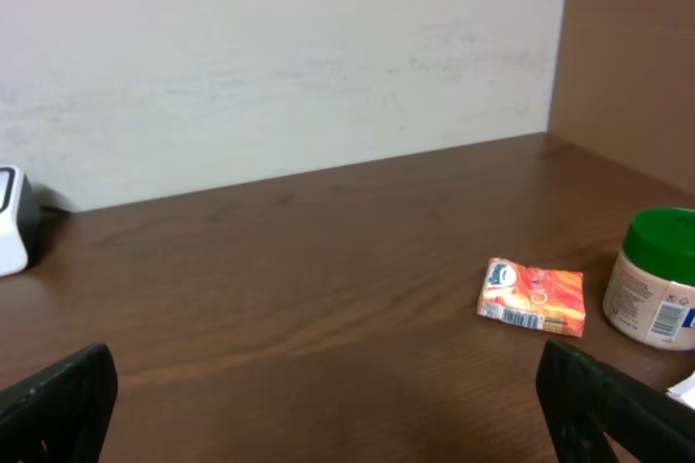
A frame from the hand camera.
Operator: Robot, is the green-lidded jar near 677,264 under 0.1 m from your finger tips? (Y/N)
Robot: N.
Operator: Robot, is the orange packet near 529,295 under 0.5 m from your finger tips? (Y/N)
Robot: Y.
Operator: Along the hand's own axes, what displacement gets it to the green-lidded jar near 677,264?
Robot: 0.230 m right; 0.062 m down; 0.165 m forward.
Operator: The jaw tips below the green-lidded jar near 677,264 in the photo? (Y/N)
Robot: Y.
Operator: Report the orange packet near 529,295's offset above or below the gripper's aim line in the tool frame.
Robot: 0.116 m down.
